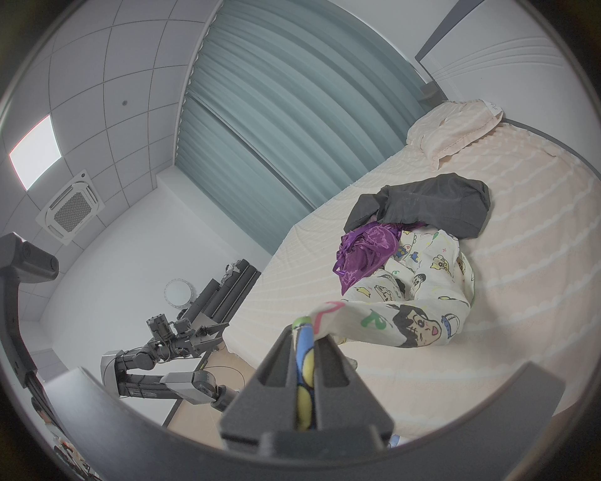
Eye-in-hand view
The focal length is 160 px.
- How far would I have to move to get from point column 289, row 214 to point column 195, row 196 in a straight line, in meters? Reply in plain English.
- ~1.97 metres
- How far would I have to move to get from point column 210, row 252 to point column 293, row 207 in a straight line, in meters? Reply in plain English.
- ~1.92 metres
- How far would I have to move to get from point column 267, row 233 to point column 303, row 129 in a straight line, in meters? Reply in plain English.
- ~1.79 metres
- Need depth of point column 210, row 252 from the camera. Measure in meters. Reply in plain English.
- 2.89 metres.
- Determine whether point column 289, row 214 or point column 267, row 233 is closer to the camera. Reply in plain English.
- That's point column 289, row 214.
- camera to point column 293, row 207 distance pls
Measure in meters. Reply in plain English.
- It's about 2.16 metres away.
